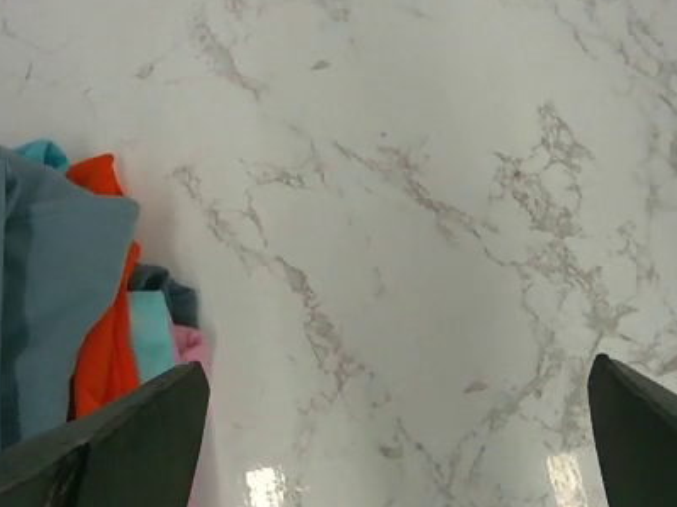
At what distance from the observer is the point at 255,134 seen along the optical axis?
432mm

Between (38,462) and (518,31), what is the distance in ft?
1.414

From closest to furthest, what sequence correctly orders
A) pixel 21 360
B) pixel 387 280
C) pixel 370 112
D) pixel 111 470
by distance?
pixel 111 470
pixel 21 360
pixel 387 280
pixel 370 112

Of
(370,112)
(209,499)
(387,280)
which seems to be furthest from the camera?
(370,112)

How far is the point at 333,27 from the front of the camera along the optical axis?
0.450m

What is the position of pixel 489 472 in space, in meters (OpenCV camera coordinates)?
(0.089, 0.129, 0.379)

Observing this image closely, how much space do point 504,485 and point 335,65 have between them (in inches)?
11.22

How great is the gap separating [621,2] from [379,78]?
0.181 meters

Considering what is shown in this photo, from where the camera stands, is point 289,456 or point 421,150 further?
point 421,150

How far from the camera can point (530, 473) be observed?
378 mm

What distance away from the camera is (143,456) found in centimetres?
11.5

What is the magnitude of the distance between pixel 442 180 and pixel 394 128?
46mm

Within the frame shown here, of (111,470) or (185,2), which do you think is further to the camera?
(185,2)

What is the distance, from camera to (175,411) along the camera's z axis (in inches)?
5.13

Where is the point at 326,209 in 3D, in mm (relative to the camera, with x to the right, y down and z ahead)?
(-7, -27, 419)

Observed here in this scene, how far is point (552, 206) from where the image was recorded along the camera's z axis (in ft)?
1.375

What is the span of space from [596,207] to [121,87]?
312 mm

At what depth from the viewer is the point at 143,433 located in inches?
4.54

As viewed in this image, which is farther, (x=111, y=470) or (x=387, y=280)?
(x=387, y=280)

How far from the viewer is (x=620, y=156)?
42.7 cm

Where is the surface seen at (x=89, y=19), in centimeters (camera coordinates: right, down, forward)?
(-15.9, -15.0, 45.2)

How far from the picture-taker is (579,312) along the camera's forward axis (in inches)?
15.82

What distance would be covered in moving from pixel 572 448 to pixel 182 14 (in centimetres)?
37.0
